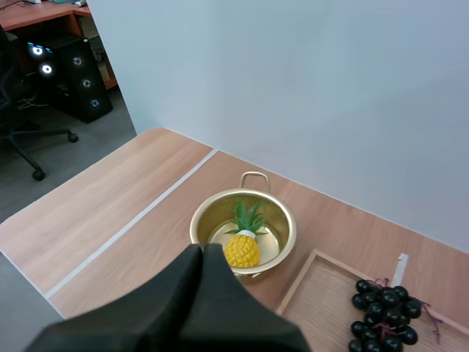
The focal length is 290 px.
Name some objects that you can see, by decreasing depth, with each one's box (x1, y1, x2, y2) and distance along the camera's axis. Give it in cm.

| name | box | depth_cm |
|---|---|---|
| black computer tower | [28, 35, 112, 122] | 183.8 |
| wooden desk | [0, 128, 469, 326] | 53.4 |
| gold metal pot | [190, 172, 296, 277] | 50.2 |
| yellow toy pineapple | [224, 199, 265, 268] | 43.0 |
| wooden tray | [277, 250, 469, 352] | 41.9 |
| black grape bunch | [348, 279, 428, 352] | 34.3 |

